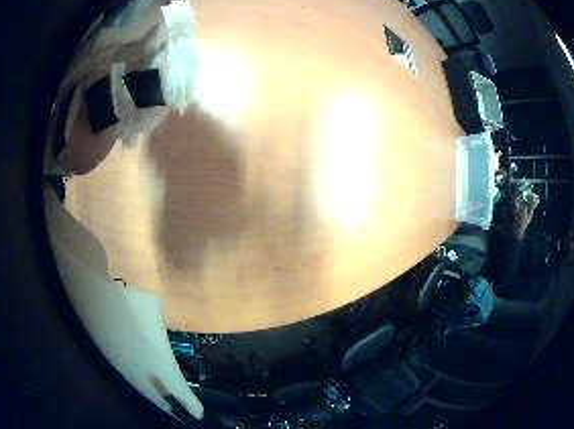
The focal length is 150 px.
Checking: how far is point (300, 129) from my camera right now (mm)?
About 191 millimeters.
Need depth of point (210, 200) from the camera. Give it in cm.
Somewhere near 18 centimeters.
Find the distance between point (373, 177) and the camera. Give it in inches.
10 inches.
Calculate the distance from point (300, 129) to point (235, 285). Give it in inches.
roughly 10 inches
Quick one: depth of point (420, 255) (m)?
Roughly 0.37 meters.
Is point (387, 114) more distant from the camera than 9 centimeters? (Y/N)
Y.
